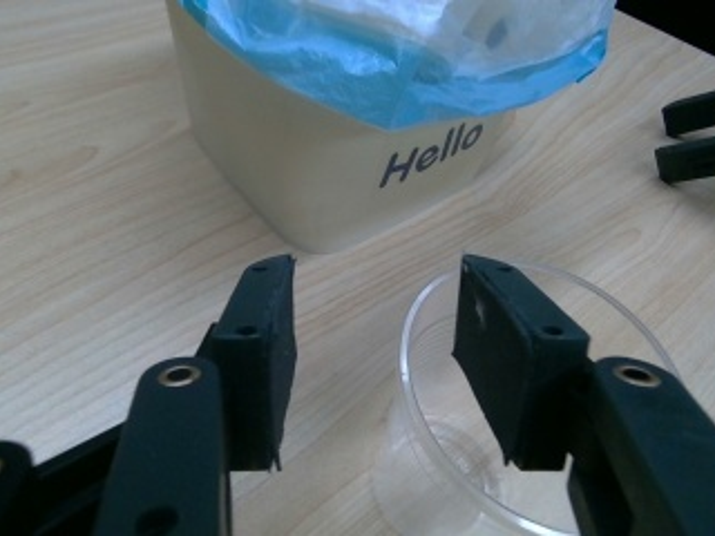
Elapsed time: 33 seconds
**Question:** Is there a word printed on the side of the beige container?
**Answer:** Yes, there is.

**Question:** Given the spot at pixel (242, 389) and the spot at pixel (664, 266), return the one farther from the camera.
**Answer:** The spot at pixel (664, 266), it's more distant.

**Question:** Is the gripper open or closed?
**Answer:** The gripper is open, with a gap between its two fingers.

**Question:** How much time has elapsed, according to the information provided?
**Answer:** The elapsed time is 33 seconds.

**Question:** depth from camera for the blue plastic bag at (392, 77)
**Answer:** Its depth is about 6 inches.

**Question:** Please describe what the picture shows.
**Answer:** The picture shows a black two-fingered gripper above a light wood-grain surface, with a clear plastic cup near its right finger and a beige bin marked "Hello" and lined with a blue and white bag behind it.

